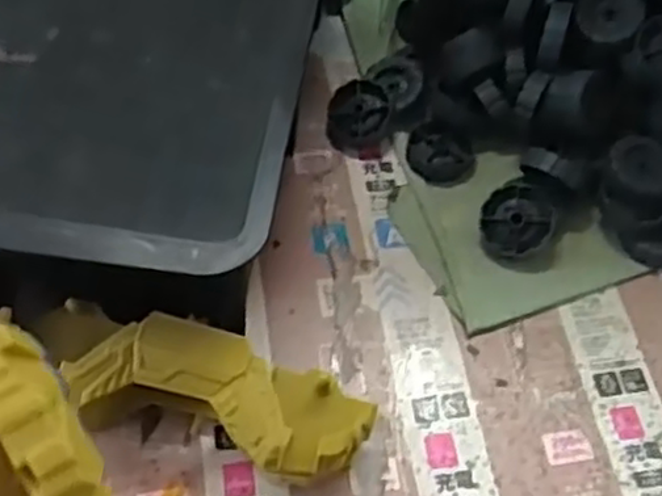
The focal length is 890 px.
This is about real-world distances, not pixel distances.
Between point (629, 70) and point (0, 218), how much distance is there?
13.66 inches

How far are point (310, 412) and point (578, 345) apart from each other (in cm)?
15.7

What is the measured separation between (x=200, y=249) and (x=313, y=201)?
156mm

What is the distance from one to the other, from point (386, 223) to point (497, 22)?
0.432 feet

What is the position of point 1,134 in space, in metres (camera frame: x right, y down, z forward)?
(-0.185, -0.064, 0.512)

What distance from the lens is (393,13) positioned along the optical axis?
58.8cm

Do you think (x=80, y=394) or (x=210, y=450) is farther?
(x=210, y=450)

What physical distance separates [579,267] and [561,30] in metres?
0.130

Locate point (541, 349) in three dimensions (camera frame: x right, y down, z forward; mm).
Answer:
(109, 53, 455)

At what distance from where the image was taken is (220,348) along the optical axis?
0.378 meters

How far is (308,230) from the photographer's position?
491 millimetres

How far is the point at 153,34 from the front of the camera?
1.836ft

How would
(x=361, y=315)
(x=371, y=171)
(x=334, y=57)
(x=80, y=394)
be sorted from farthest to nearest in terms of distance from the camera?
1. (x=334, y=57)
2. (x=371, y=171)
3. (x=361, y=315)
4. (x=80, y=394)

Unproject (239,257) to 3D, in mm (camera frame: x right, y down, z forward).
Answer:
(-36, 4, 355)

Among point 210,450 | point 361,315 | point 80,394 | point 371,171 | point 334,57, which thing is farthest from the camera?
point 334,57

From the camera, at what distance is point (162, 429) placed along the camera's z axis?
1.379ft

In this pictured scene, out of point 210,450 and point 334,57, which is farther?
point 334,57

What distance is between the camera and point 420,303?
466 millimetres

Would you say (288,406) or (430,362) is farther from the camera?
(430,362)

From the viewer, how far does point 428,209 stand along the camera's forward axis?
0.501m

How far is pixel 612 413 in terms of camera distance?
437 millimetres

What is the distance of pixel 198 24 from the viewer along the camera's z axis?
56.5 cm

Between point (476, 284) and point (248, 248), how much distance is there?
0.162m
